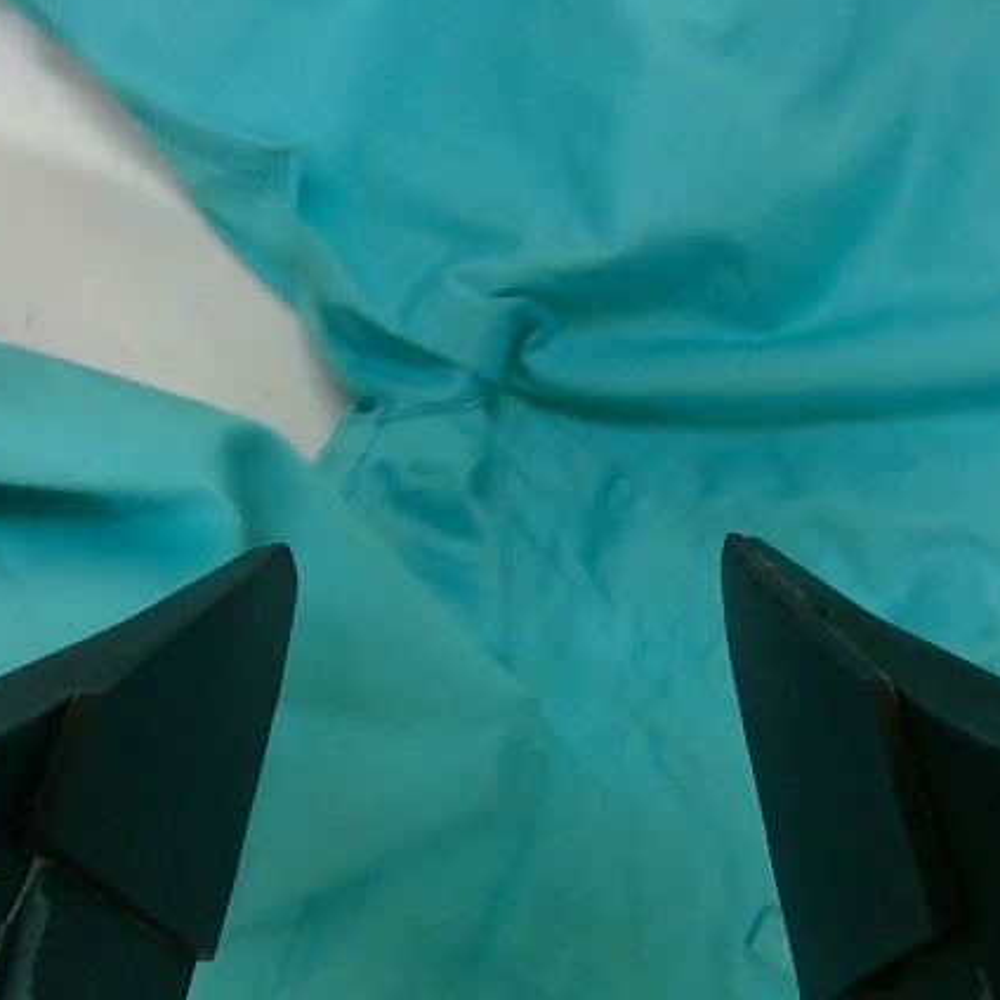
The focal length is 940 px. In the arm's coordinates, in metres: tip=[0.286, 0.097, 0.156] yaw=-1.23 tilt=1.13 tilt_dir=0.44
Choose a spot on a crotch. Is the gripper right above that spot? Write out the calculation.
Crotch: pixel (465, 352)
Going straight down, the gripper lands at: (609, 610)
Offset right in the picture ≈ -0.037 m
Offset up in the picture ≈ 0.073 m
Picture right, in the arm's axes = (cos(yaw), sin(yaw)) = (cos(-1.23), sin(-1.23)) = (0.334, -0.942)
Picture up, in the arm's axes = (-sin(yaw), cos(yaw)) = (0.942, 0.334)
Move = offset right × picture right + offset up × picture up = -0.037 × (0.334, -0.942) + 0.073 × (0.942, 0.334) = (0.056, 0.059) m
Target = tip + move = (0.286, 0.097) + (0.056, 0.059) = (0.342, 0.156) m
Distance to move = √(0.056² + 0.059²) = 0.081 m
Lined up (within 0.02 m)? 0.081 ≥ 0.02, so no
